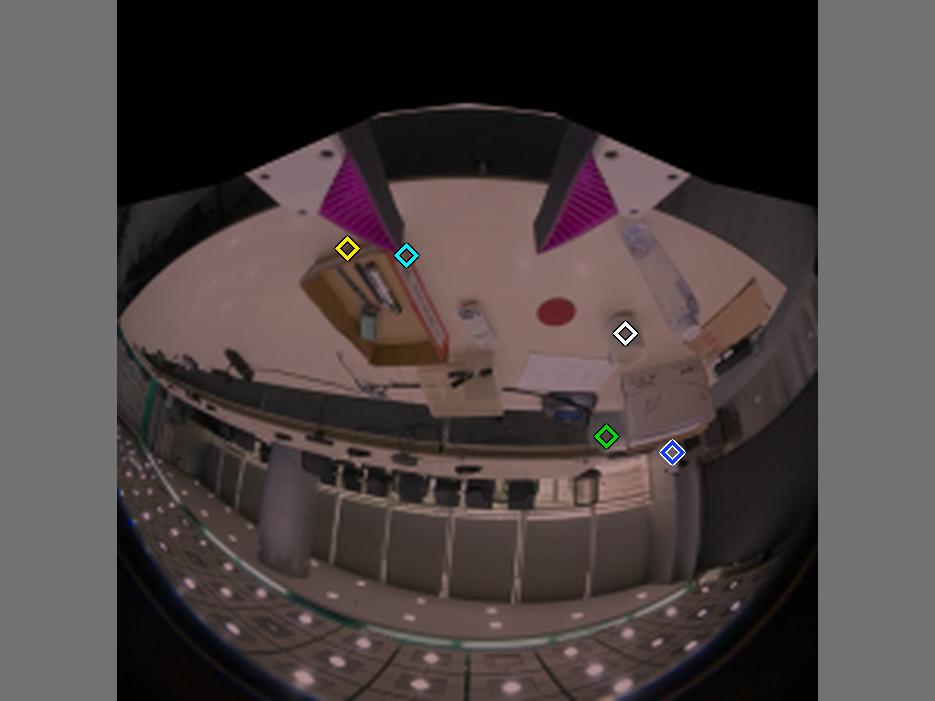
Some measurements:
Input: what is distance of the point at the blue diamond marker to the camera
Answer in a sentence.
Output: Its depth is about 316.0 cm.
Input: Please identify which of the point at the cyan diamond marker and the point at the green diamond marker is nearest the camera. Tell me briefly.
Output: Going with the point at the cyan diamond marker.
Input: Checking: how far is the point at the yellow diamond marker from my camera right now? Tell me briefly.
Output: Depth: 49.0 cm.
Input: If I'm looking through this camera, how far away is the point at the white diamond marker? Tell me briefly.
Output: 53.4 cm.
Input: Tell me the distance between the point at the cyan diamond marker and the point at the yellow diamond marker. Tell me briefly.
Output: Somewhere around 12.9 cm.
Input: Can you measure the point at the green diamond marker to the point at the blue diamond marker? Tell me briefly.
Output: Roughly 127.3 cm in a straight line.
